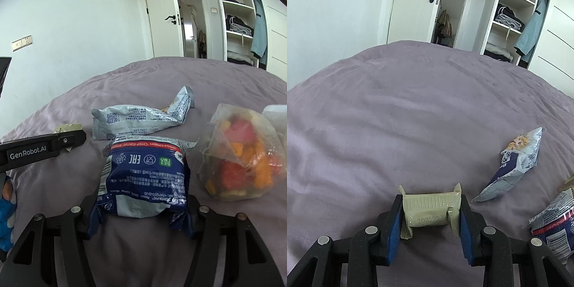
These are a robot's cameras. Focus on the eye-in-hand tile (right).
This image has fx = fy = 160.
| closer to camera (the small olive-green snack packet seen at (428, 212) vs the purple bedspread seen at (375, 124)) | The small olive-green snack packet |
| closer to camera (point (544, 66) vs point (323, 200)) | Point (323, 200) |
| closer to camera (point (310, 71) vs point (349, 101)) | Point (349, 101) |
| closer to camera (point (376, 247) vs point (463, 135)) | Point (376, 247) |
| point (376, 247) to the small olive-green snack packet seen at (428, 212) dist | 38 mm |
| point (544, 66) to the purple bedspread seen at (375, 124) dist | 1573 mm |
